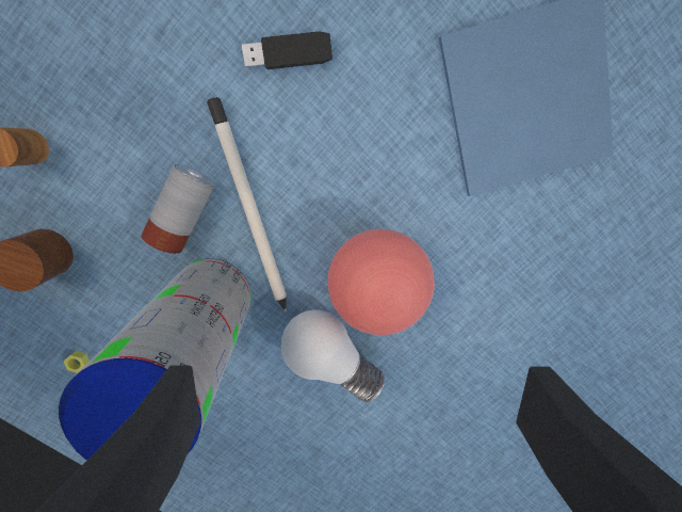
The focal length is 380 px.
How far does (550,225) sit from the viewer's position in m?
0.276

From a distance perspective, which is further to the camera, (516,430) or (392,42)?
(516,430)

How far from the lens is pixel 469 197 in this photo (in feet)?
0.872

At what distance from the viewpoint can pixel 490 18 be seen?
0.769 feet

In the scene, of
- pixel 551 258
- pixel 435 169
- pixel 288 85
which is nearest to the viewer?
pixel 288 85

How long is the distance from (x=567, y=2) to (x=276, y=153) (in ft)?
0.650

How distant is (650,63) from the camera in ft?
0.815

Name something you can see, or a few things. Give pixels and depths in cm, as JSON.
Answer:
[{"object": "can", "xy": [157, 342], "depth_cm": 15.5}, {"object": "USB stick", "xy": [289, 50], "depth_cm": 22.5}, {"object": "pen", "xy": [246, 198], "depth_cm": 24.8}, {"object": "bulb", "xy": [328, 354], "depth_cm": 24.3}, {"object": "cylinder", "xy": [33, 259], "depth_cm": 22.8}, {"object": "ball", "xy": [380, 282], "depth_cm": 21.0}]

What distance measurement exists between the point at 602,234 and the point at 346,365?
20.8 cm

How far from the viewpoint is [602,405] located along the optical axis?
0.325m

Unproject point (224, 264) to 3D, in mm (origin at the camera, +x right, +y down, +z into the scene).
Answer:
(-78, 5, 258)

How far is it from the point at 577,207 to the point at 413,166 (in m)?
0.123

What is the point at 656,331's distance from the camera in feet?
1.009

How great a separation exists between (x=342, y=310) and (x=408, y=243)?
5.5 centimetres

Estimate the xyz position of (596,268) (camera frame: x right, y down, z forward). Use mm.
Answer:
(191, 9, 288)

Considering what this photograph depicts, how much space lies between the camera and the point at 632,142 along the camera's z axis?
26.2 centimetres

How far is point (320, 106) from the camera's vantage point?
0.795 ft

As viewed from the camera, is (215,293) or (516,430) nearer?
(215,293)
